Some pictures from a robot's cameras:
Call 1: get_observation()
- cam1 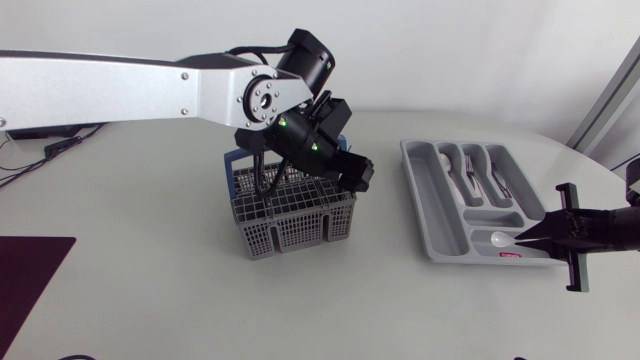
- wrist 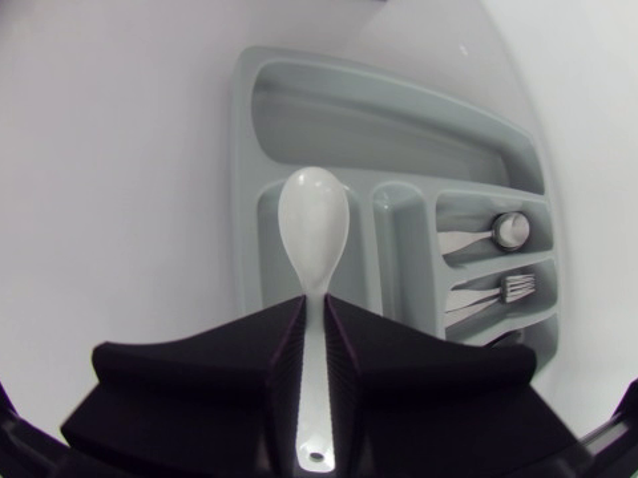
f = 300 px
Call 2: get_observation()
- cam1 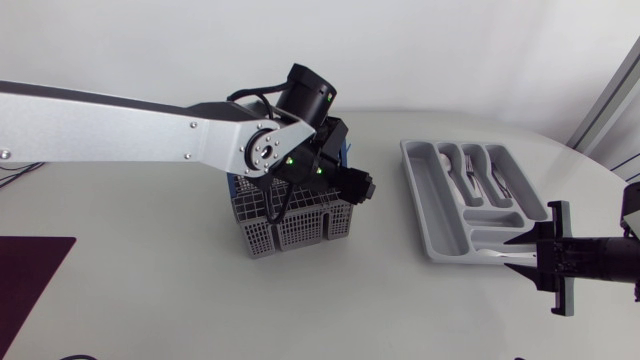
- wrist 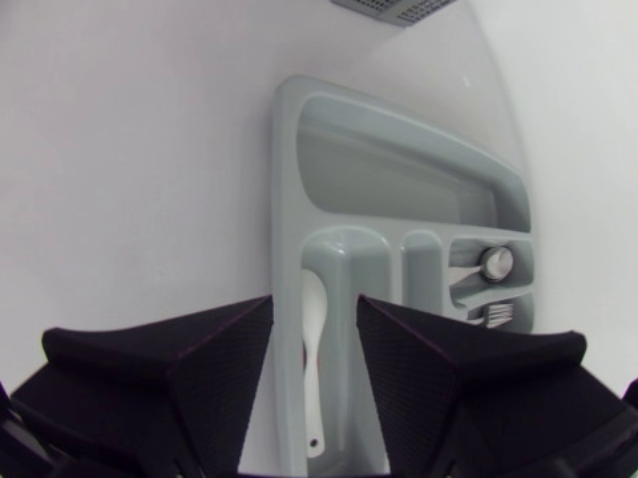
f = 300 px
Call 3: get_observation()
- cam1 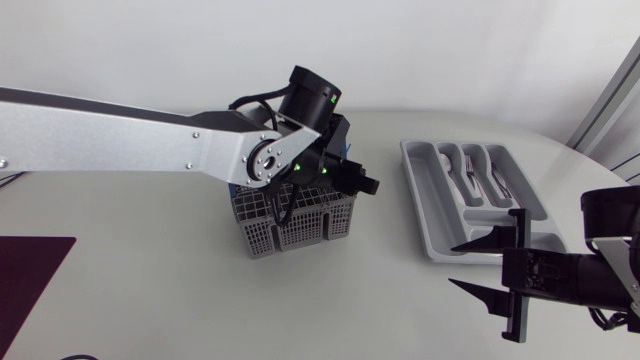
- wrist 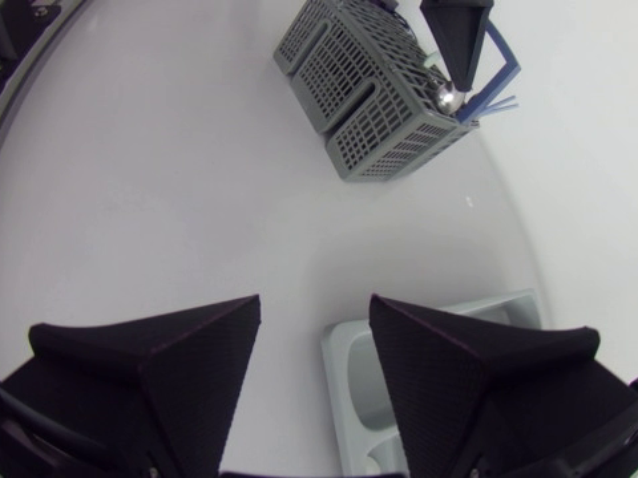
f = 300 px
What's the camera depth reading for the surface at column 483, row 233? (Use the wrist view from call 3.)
Approx. 46.0 cm.

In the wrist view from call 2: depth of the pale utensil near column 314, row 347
Approx. 18.0 cm.

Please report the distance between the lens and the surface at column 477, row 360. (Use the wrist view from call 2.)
Approx. 5.2 cm.

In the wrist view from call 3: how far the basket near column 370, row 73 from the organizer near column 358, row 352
Approx. 23.9 cm.

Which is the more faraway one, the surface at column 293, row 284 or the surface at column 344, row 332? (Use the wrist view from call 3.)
The surface at column 293, row 284.

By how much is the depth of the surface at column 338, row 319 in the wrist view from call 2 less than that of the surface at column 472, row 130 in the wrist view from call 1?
8.5 cm.

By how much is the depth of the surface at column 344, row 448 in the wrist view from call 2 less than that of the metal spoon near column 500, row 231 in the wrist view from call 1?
10.7 cm.

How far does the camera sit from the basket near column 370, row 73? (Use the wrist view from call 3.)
Approx. 23.6 cm.

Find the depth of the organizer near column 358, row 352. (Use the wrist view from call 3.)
Approx. 23.3 cm.

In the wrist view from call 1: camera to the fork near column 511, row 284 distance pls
Approx. 28.9 cm.

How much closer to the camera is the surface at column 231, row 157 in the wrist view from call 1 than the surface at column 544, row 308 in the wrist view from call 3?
38.1 cm.

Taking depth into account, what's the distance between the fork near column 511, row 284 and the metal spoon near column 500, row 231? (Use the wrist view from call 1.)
Approx. 6.2 cm.

